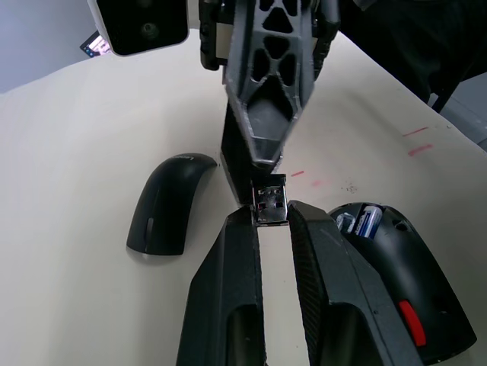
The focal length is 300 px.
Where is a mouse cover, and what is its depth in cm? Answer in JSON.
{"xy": [168, 213], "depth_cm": 25.1}
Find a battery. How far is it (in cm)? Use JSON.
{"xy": [364, 222], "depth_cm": 19.0}
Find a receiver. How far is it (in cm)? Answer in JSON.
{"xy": [268, 204], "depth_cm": 10.8}
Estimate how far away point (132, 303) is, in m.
0.233
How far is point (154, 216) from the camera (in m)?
0.250
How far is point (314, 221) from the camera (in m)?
0.078
